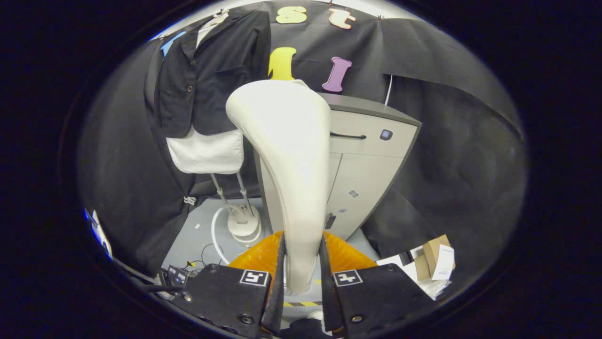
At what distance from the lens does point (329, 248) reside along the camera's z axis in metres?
0.104

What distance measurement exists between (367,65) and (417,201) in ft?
3.455

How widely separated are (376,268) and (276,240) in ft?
0.280

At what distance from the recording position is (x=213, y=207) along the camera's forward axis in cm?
134.8

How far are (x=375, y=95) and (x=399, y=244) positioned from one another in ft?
4.082

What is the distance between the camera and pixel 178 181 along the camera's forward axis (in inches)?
43.28

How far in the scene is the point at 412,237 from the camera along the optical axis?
739 mm

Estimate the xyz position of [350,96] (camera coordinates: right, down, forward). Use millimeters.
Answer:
(302, -575, 862)

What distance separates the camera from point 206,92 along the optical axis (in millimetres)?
329

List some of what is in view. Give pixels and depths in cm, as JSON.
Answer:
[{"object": "white garment", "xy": [207, 153], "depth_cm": 45.1}]

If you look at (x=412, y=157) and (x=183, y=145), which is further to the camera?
(x=412, y=157)

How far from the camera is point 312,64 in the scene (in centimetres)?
70.0

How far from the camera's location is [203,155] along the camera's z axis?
0.452 meters

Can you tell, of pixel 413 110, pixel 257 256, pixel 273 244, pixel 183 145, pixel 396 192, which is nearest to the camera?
pixel 257 256

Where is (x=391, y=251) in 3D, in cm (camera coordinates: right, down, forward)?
(70.4, 75.5, 92.0)

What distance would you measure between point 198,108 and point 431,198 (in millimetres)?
1169

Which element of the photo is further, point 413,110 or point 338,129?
point 413,110

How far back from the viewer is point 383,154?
464mm
